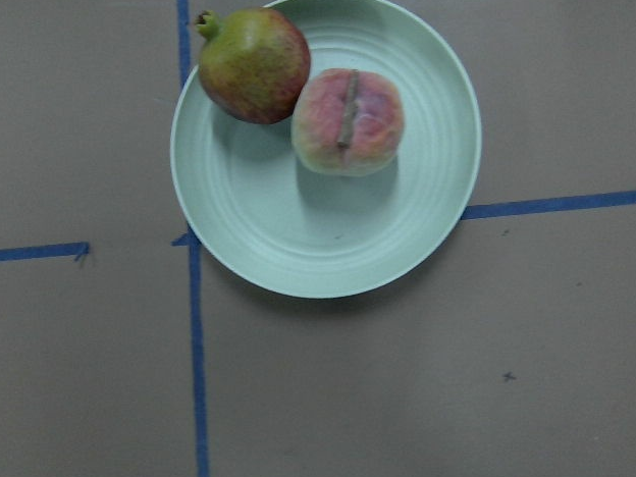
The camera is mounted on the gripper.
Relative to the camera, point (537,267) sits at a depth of 35.3 centimeters.
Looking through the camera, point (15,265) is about 39.9 centimeters away.
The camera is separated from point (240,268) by 34.7 centimeters.
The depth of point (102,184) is 39.4 centimeters.
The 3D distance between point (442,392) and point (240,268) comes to 17.9 centimeters.
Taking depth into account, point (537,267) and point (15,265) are 42.3 centimeters apart.
